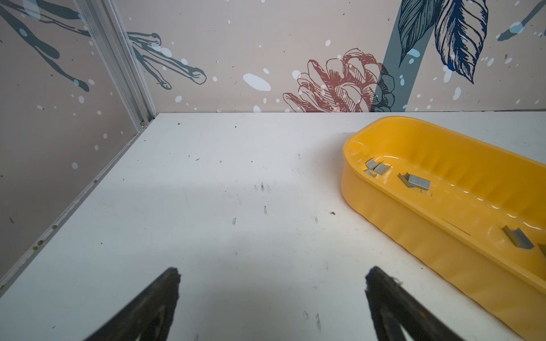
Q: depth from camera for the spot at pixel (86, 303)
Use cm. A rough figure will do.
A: 17 centimetres
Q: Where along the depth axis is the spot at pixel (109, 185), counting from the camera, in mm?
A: 269 millimetres
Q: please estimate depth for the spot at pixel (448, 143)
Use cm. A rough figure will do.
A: 25 centimetres
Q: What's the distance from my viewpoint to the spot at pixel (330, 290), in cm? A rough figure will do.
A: 18 centimetres
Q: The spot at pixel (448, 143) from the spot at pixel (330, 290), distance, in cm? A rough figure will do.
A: 24 centimetres
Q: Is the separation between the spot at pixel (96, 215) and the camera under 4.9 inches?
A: No
